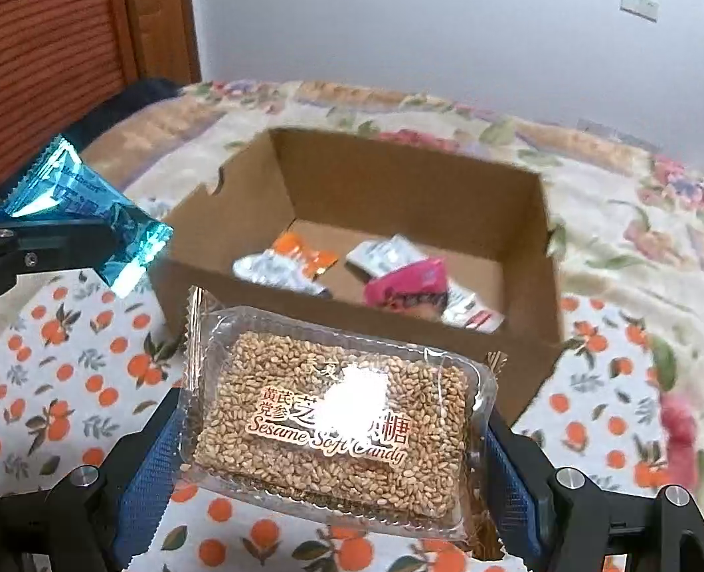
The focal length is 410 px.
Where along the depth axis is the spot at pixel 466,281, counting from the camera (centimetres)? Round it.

44 centimetres

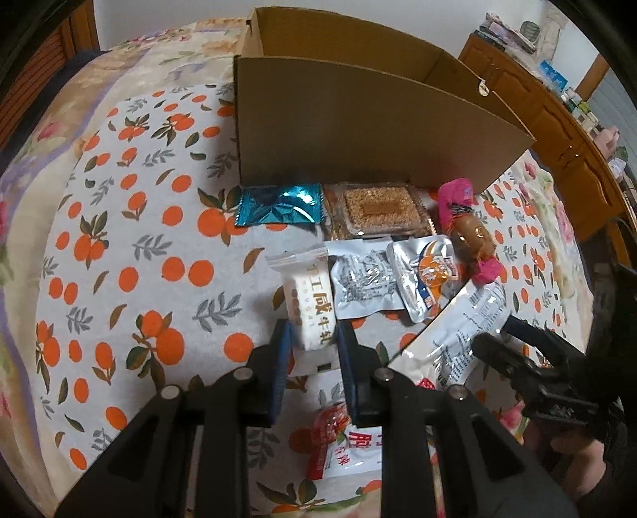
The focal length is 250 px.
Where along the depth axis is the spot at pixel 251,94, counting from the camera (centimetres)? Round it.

12 centimetres

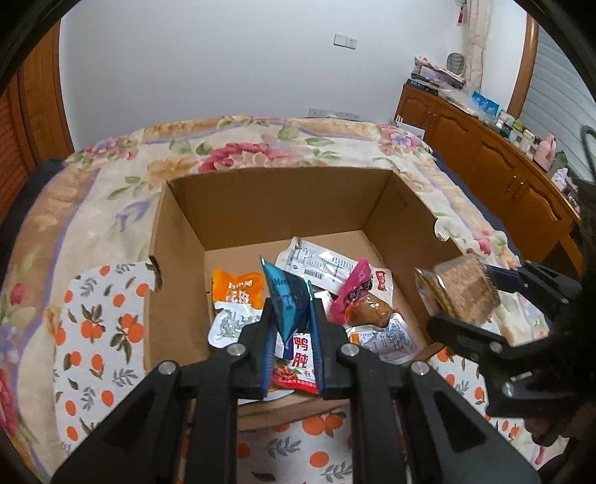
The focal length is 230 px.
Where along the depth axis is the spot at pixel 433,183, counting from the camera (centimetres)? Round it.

64 centimetres

